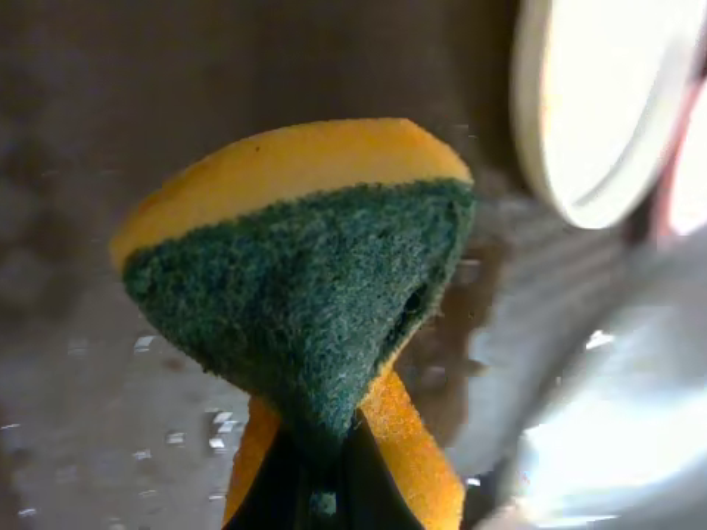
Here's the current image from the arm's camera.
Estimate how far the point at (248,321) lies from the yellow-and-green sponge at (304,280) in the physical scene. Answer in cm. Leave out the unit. 1.1
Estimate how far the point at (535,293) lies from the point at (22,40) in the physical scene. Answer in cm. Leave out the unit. 26.7
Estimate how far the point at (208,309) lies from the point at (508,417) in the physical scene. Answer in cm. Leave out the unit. 26.4
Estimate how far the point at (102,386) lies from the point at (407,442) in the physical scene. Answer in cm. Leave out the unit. 9.2
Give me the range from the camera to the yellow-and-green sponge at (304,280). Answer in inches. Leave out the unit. 2.8
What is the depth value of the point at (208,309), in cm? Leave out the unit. 7.1
